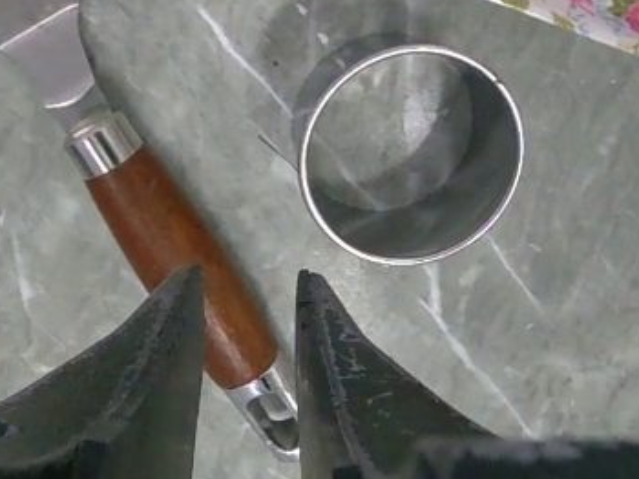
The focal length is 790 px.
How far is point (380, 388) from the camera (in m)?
0.09
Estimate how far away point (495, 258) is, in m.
0.26
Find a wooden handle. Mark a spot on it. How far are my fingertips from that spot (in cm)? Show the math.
Where the fingertips would meet: at (250, 287), depth ≈ 14.9 cm
Wooden handle: at (163, 236), depth ≈ 22.2 cm
Forward = object depth - fingertip depth = 22.2 - 14.9 = 7.3 cm
Right of the fingertips ≈ -2.8 cm
Down from the fingertips ≈ -0.6 cm
Total distance = sqrt(forward^2 + right^2 + down^2) = sqrt(7.3^2 + (-2.8)^2 + (-0.6)^2) = 7.8 cm
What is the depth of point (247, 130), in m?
0.24
